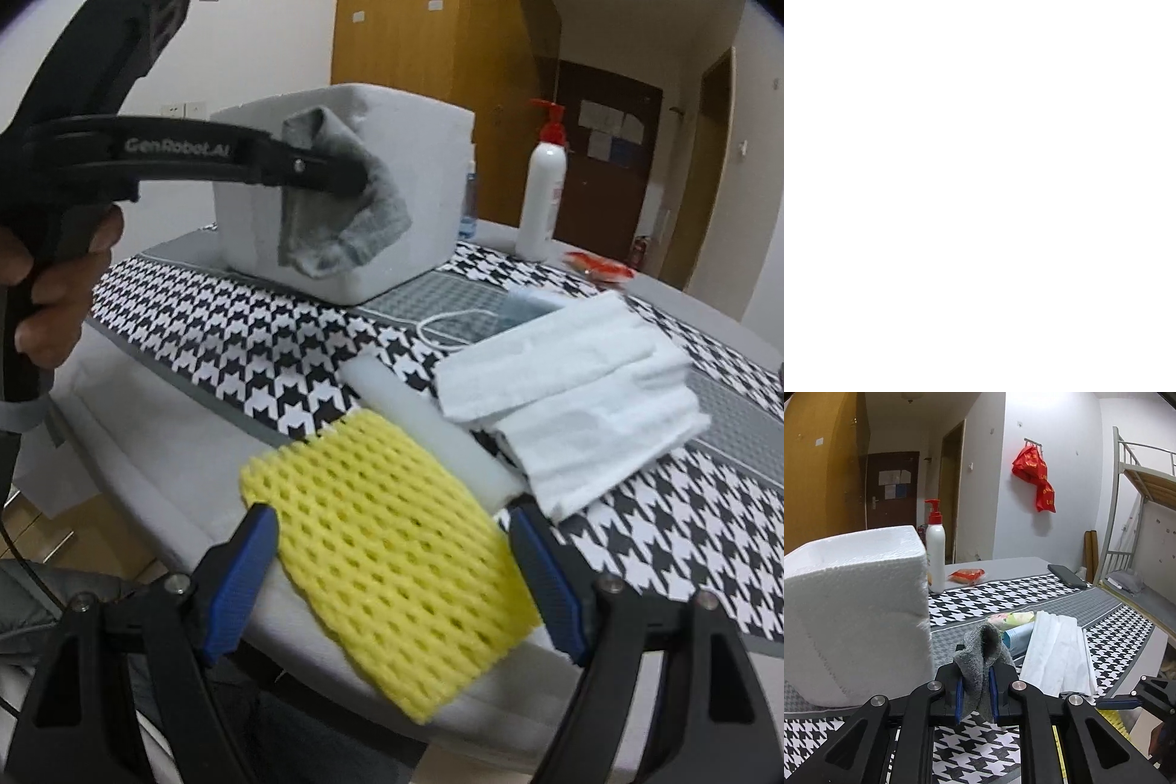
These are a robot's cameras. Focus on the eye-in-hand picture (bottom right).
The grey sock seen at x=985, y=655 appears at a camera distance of 93 mm.
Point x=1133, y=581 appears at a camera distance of 1284 mm.
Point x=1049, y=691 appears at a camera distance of 180 mm.
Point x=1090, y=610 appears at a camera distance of 390 mm.
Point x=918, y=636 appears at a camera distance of 138 mm.
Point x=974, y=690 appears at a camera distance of 87 mm.
